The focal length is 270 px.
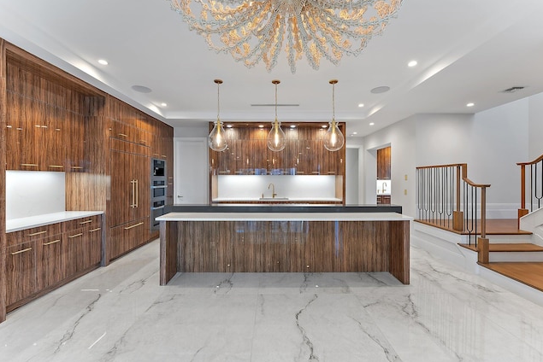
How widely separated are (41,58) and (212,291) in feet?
10.7

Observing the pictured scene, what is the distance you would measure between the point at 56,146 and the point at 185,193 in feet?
12.1

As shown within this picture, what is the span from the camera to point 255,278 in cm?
363

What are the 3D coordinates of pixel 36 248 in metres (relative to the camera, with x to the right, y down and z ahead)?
(-2.60, 0.74, 2.99)

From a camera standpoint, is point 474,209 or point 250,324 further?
point 474,209

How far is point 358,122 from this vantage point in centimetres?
650

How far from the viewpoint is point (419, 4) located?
236cm

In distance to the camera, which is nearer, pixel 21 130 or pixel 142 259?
pixel 21 130

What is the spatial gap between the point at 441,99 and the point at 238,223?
13.5 feet

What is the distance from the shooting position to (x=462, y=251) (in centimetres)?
416

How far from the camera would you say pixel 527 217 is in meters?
4.41

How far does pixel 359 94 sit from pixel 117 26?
12.4ft

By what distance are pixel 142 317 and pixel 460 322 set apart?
9.89 ft

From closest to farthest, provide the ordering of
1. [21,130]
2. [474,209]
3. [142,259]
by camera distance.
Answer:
[21,130] < [142,259] < [474,209]

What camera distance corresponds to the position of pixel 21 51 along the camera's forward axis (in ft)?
9.11

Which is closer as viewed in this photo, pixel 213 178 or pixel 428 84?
pixel 428 84

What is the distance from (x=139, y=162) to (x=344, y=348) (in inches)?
188

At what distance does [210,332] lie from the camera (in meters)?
2.36

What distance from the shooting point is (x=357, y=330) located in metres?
2.38

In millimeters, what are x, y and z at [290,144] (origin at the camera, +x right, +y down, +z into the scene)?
(452, -871, 6464)

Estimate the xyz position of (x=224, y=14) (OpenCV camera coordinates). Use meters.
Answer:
(-0.31, -1.10, 1.77)

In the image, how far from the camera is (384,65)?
360cm

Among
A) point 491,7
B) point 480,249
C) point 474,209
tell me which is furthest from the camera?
point 474,209
